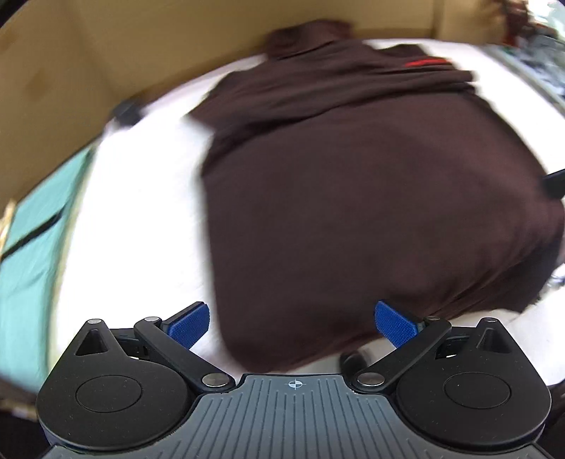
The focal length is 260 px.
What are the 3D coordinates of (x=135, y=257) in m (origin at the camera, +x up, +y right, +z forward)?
(-0.016, -0.153, 0.225)

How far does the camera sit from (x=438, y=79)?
0.277 metres

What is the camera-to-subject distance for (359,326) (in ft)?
0.552

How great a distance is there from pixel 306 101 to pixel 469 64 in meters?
0.359

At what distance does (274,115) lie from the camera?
28.9 cm

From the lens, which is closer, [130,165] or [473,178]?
[473,178]

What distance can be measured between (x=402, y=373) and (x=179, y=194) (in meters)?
0.257

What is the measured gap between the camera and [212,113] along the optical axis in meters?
0.314

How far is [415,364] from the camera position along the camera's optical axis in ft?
0.215

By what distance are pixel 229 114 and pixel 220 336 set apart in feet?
0.875

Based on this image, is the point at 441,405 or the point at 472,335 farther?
the point at 472,335

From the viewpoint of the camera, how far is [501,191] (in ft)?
0.627

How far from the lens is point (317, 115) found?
0.281m

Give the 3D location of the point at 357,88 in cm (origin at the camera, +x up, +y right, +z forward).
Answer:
(19.6, 8.2, 29.4)

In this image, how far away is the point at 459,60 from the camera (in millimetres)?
344

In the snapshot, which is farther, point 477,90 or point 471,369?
point 477,90

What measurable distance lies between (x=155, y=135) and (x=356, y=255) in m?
0.329

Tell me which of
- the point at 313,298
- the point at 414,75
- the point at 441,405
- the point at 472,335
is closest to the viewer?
the point at 441,405

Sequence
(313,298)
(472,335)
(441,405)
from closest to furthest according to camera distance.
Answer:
(441,405), (472,335), (313,298)

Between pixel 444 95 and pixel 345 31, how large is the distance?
0.239 metres

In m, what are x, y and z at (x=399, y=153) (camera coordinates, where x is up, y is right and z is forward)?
(0.084, 0.101, 0.230)

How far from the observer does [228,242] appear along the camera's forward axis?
8.47 inches

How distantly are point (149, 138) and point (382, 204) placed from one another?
0.332 meters
